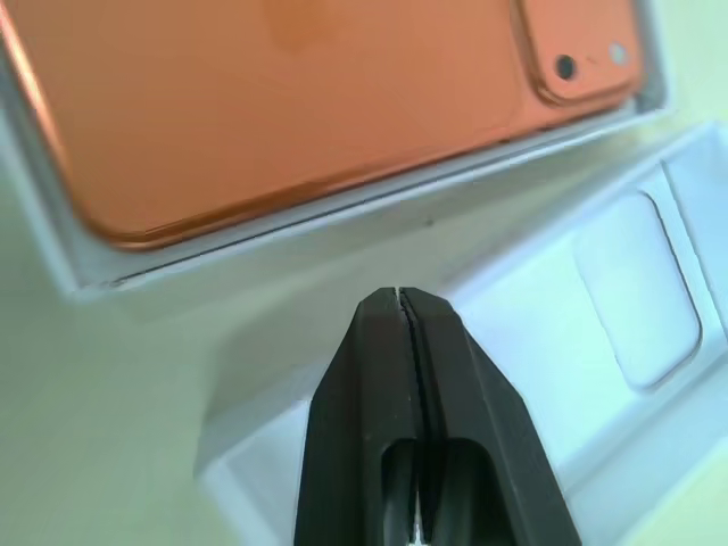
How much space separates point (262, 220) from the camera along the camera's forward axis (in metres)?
0.11

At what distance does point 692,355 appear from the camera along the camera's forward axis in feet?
0.61

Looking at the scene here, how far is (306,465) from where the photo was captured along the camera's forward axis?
6.1 centimetres

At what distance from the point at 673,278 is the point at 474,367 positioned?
0.16m

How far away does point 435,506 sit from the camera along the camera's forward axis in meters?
0.06

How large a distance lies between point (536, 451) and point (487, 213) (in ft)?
0.35

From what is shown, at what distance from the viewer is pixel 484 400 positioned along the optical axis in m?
0.06

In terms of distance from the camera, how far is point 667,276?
180 millimetres

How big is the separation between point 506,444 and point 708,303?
180 mm

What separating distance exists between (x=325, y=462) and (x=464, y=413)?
2.0 centimetres

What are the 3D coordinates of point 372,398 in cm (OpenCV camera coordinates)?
(0.2, 1.7, 6.2)

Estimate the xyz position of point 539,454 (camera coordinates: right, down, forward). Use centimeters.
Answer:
(2.5, 2.5, 6.1)

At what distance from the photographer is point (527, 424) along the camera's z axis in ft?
0.21

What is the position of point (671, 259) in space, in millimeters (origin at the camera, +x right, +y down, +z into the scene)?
(127, -5, 180)

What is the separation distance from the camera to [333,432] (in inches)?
2.43

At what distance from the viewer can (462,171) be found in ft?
0.44
